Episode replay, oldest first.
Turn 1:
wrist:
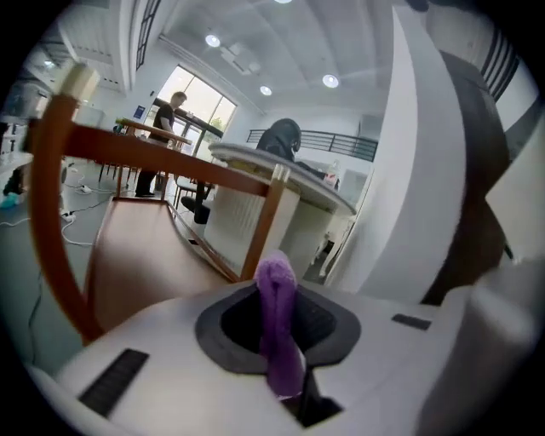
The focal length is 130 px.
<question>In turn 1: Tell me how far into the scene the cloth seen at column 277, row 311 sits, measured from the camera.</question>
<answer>Approximately 78 mm.</answer>
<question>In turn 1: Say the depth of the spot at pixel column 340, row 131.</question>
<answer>Roughly 3541 mm.</answer>
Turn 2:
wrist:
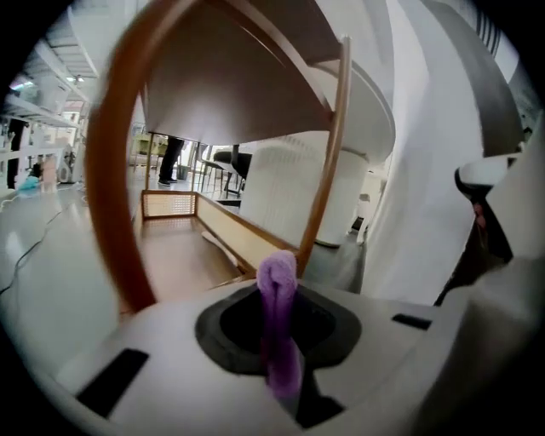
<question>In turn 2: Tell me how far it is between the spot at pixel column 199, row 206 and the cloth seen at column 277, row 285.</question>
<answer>Approximately 619 mm.</answer>
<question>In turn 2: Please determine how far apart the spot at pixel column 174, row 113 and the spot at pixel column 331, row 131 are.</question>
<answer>I get 356 mm.</answer>
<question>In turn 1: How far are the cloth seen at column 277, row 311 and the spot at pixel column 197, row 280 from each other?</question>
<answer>Estimated: 230 mm.</answer>
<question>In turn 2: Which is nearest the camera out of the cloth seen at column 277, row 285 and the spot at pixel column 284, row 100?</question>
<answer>The cloth seen at column 277, row 285, I think.</answer>
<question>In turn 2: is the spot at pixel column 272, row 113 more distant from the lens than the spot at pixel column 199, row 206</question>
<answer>no</answer>
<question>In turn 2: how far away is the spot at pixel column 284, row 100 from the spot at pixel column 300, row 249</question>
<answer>Roughly 249 mm in a straight line.</answer>
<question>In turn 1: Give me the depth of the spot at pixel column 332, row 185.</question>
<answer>556 mm, roughly.</answer>
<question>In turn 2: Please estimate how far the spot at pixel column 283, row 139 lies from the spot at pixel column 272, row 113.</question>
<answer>approx 114 mm</answer>
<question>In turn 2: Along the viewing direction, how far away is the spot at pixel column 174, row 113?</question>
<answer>About 214 mm from the camera.</answer>
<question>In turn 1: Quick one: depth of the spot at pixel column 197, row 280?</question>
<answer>About 228 mm from the camera.</answer>
